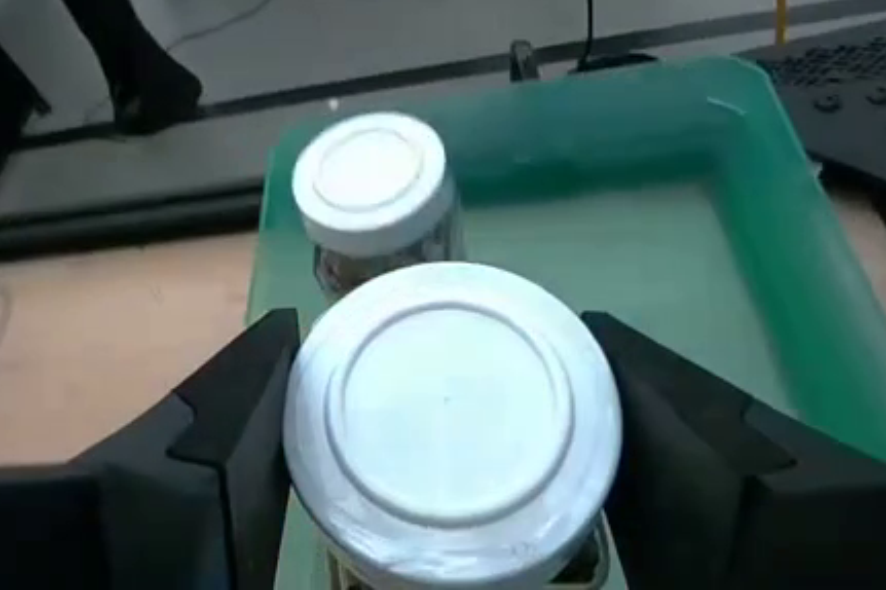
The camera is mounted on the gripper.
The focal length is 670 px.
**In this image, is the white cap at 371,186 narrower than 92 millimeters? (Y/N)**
Y

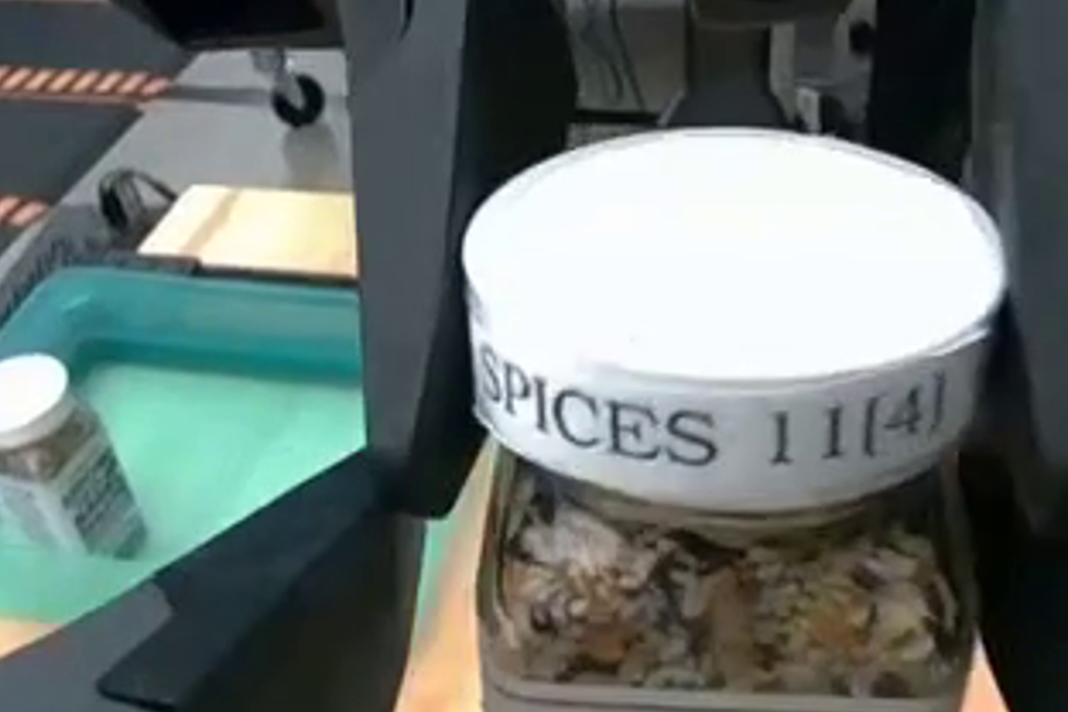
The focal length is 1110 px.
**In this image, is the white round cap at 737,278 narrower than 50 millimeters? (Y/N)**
Y

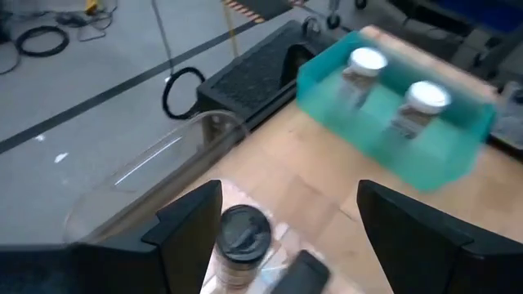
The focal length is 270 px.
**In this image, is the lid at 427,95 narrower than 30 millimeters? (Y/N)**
N

